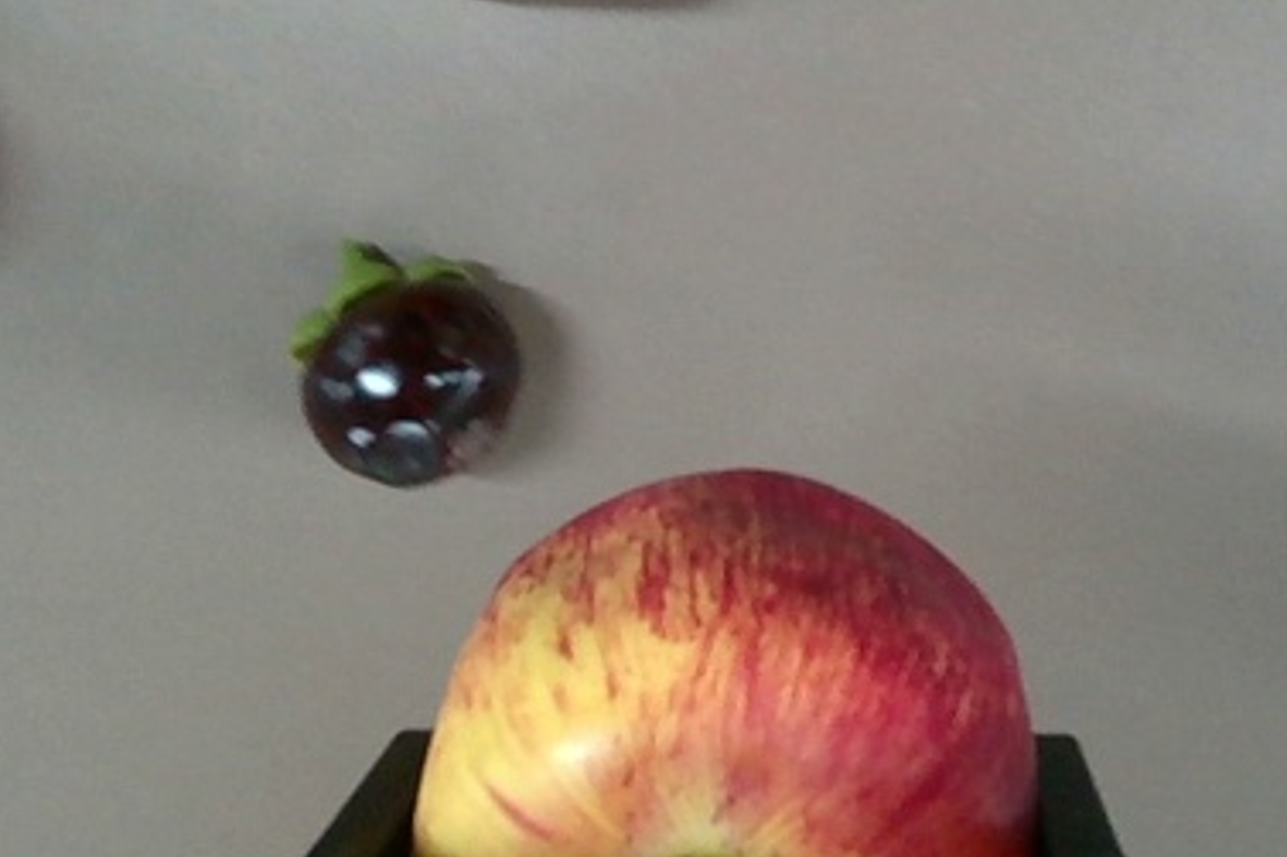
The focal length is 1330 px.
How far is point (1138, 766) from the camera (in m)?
0.43
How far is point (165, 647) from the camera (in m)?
0.43
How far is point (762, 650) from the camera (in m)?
0.13
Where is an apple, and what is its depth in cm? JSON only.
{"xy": [725, 814], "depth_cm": 12.7}
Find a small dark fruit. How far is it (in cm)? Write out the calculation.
Location: (407, 373)
Endpoints: (349, 470), (463, 268)
Apparent size = √((463 - 349)² + (470 - 268)²) = 232 px
Actual size ≈ 6.4 cm
Depth = focal length · actual size / apparent size = 1330 · 6.4 / 232 = 36.7 cm
